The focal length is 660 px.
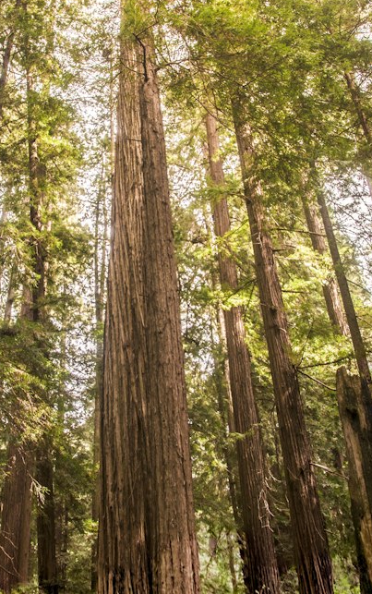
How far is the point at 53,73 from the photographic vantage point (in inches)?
403

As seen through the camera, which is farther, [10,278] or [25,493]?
[10,278]

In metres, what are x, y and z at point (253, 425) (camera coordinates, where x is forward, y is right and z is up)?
(10.15, 1.02, -2.02)

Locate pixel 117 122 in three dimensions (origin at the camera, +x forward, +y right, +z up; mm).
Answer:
(8566, -876, 2058)

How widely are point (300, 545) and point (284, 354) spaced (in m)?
2.76

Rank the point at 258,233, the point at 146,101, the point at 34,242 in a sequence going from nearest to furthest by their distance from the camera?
the point at 146,101 → the point at 258,233 → the point at 34,242

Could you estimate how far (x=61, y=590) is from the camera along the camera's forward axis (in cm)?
1028

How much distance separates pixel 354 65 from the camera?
9.10 metres

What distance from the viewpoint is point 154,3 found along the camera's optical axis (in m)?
7.23

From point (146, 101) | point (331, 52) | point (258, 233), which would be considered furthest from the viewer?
point (258, 233)

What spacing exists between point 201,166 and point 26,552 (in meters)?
8.57

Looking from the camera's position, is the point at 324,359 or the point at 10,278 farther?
the point at 10,278

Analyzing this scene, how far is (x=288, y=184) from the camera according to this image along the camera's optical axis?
8.20 m

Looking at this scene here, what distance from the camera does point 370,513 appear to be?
5087 mm

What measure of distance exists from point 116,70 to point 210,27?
4.04 ft

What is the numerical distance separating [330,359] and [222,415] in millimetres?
4035

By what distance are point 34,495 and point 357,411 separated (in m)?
7.60

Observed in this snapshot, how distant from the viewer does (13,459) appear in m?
10.3

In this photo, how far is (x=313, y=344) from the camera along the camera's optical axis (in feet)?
36.2

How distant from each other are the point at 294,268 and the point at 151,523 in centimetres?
821

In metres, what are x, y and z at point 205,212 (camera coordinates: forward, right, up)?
(15.23, 0.37, 1.72)

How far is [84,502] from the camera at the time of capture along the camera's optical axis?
12.0 metres

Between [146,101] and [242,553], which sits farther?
[242,553]
